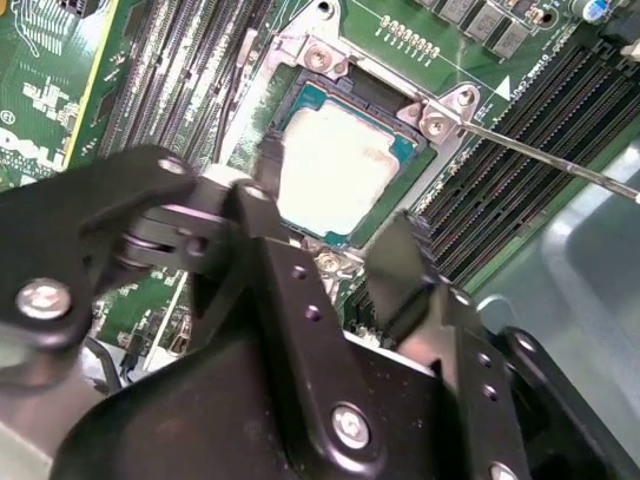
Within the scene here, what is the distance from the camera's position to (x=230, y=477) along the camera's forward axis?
0.182 ft

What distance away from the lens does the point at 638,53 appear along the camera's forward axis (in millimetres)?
138

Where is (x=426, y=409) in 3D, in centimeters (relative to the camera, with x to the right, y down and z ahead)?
(1.8, 3.0, 8.3)

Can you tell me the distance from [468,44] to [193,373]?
0.135 metres

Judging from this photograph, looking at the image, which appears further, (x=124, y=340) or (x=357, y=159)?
(x=124, y=340)

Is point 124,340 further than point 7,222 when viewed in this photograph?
Yes

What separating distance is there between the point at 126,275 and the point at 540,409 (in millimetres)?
91

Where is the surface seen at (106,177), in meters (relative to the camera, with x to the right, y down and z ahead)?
(-0.041, -0.012, 0.088)

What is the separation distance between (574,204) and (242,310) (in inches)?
5.98

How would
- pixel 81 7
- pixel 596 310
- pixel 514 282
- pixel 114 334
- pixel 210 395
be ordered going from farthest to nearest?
1. pixel 114 334
2. pixel 514 282
3. pixel 596 310
4. pixel 81 7
5. pixel 210 395

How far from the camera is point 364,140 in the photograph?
162mm

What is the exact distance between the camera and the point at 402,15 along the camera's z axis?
5.73 inches

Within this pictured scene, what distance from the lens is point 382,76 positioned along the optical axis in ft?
0.496

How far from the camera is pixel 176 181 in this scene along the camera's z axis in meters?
0.099

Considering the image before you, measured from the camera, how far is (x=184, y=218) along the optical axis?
97 millimetres

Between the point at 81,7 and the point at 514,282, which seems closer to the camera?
the point at 81,7

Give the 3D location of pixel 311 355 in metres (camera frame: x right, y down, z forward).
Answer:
(-0.001, 0.017, 0.070)

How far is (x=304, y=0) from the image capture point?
142mm

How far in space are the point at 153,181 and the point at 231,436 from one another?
56mm

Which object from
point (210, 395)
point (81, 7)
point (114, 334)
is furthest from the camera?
point (114, 334)

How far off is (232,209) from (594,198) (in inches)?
5.75

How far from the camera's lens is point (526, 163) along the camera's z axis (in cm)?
17.6
